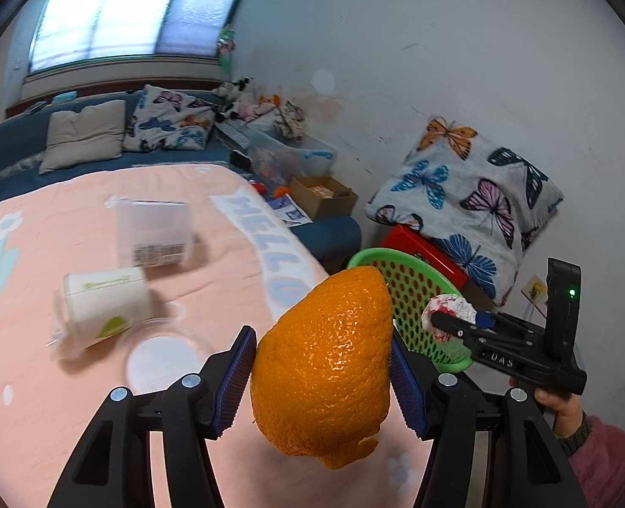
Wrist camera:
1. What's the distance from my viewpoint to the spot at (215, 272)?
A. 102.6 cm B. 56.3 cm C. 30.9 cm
C
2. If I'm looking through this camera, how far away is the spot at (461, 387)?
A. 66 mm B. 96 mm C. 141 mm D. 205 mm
A
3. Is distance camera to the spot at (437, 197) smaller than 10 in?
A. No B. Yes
A
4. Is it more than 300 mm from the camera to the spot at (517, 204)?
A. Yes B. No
A
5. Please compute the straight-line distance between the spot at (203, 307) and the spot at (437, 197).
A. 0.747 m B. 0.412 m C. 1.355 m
A
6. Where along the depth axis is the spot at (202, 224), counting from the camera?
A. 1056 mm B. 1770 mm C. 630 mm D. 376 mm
D
